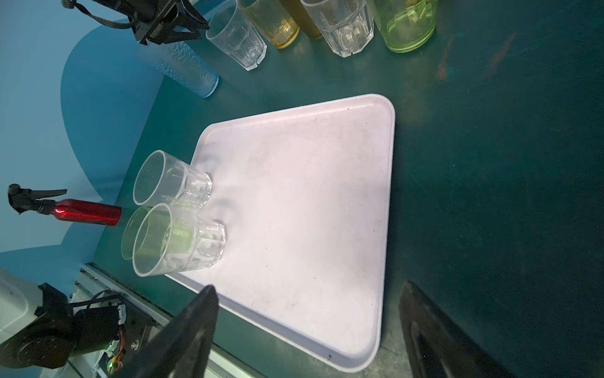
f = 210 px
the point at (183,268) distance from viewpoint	27.9 cm
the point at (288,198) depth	28.9 cm
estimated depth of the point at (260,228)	29.7 cm
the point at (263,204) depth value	30.8 cm
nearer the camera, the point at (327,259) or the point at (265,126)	the point at (327,259)
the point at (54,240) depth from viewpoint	54.0 cm
